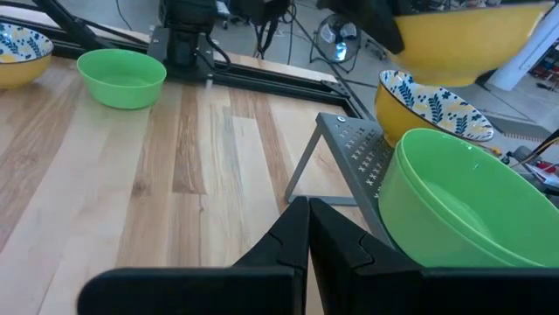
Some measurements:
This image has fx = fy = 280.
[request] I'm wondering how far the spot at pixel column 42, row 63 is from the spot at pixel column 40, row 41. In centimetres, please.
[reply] 5.6
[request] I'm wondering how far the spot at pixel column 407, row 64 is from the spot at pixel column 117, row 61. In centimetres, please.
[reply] 44.0
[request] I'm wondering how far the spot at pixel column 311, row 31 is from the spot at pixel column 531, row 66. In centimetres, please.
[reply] 332.6
